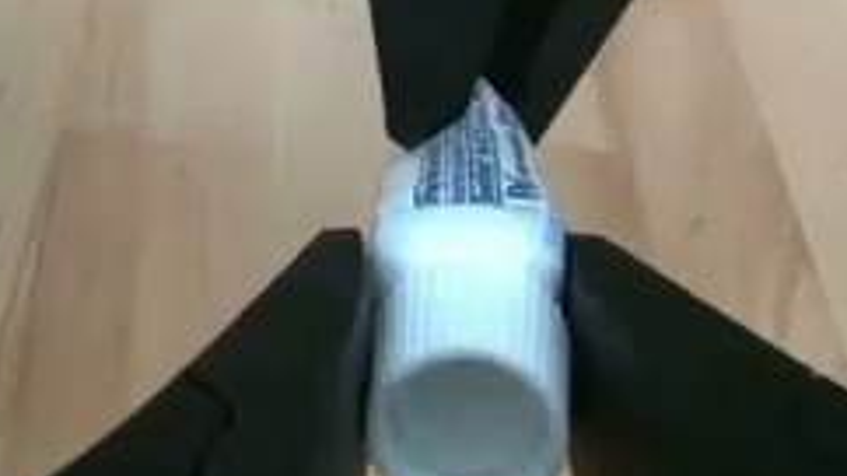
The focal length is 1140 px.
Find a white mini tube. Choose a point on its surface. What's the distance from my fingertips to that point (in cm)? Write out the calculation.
Where the fingertips would meet: at (467, 296), depth ≈ 11.0 cm
White mini tube: at (474, 344), depth ≈ 8.8 cm
Forward = object depth - fingertip depth = 8.8 - 11.0 = -2.2 cm
Right of the fingertips ≈ -0.1 cm
Down from the fingertips ≈ 0.0 cm
Total distance = sqrt(forward^2 + right^2 + down^2) = sqrt((-2.2)^2 + (-0.1)^2 + 0.0^2) = 2.2 cm
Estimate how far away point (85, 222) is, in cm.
23.1
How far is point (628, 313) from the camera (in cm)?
8.6
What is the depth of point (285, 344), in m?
0.082
